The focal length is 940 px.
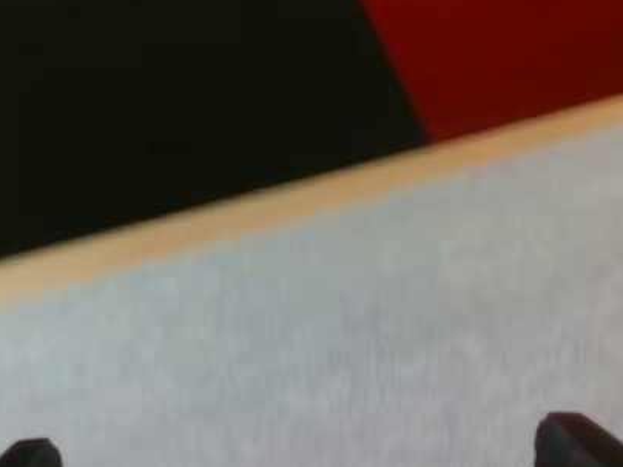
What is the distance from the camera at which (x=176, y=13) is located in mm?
885

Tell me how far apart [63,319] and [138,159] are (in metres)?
0.405

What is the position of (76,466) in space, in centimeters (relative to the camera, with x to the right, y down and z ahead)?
(-12.5, 12.3, 49.7)

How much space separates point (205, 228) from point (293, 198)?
0.066 metres

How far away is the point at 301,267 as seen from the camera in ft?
1.971

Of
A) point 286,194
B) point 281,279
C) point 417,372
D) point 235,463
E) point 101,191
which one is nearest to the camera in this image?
point 235,463

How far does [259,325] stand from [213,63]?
1.412ft

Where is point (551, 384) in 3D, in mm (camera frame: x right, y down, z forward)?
(128, 81, 516)

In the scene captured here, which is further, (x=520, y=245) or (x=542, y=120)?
(x=542, y=120)

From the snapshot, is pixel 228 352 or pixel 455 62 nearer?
pixel 228 352

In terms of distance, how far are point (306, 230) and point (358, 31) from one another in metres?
0.392

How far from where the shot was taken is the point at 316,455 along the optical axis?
49.1cm

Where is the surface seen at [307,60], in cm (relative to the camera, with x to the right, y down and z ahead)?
(-0.4, -17.7, 95.7)

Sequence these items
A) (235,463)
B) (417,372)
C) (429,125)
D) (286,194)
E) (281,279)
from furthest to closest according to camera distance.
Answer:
1. (429,125)
2. (286,194)
3. (281,279)
4. (417,372)
5. (235,463)

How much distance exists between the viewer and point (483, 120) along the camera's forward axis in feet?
3.526

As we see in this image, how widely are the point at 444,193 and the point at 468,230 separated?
0.042 m

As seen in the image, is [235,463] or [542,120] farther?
[542,120]

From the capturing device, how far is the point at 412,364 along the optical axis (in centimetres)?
53.3

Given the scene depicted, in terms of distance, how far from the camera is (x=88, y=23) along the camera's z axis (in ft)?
2.839

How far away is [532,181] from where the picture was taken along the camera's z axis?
647mm

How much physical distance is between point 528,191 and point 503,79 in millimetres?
438

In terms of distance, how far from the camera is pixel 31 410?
0.528 meters

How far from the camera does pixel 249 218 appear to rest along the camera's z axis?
2.108 ft
